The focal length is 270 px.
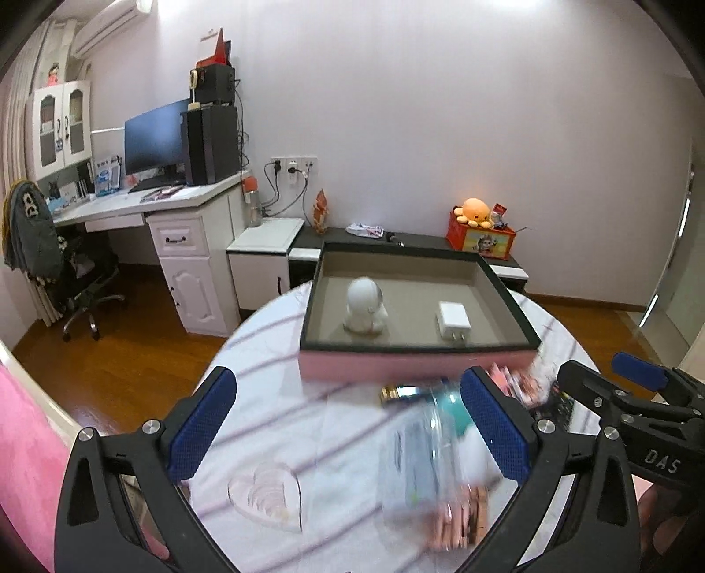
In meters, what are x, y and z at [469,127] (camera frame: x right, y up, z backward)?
(0.639, 0.841, -1.113)

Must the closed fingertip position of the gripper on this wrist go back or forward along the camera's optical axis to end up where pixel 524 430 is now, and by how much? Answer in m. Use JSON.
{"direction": "back", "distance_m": 0.069}

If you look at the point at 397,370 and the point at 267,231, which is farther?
the point at 267,231

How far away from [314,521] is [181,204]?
1.09 m

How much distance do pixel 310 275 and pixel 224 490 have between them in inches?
43.38

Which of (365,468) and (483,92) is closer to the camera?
(365,468)

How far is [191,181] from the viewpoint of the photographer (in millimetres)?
1027

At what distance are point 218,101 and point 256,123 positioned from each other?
0.29 metres

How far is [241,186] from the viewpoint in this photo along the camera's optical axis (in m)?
1.25

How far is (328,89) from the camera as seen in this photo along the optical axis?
1.07 meters

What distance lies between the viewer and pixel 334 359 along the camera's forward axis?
0.27m

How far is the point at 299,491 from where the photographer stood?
180 millimetres

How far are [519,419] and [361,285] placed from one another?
0.26m

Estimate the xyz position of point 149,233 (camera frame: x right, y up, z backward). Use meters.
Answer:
(-1.427, 0.413, -1.561)

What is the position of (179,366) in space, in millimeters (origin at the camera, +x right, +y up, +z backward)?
(-811, -374, -1108)

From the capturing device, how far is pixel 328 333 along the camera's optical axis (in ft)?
1.13

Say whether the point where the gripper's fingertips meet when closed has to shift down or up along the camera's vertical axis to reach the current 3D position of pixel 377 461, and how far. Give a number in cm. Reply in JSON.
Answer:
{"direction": "down", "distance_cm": 12.0}

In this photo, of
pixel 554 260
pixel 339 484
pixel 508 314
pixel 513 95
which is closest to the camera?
pixel 339 484

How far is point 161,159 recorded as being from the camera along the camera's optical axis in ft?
3.70

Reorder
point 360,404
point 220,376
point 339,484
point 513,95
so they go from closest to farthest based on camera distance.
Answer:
point 220,376 < point 339,484 < point 360,404 < point 513,95

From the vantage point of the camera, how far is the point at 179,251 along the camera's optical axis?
1.00 metres

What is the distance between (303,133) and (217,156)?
0.46 metres

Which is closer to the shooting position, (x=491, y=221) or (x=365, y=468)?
(x=365, y=468)

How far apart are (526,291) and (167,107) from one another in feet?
8.28

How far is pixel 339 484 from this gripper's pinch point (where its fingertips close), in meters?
0.14

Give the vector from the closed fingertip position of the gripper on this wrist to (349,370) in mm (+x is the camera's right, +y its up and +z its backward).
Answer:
(4, -48, -143)

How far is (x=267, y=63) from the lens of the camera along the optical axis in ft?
3.21
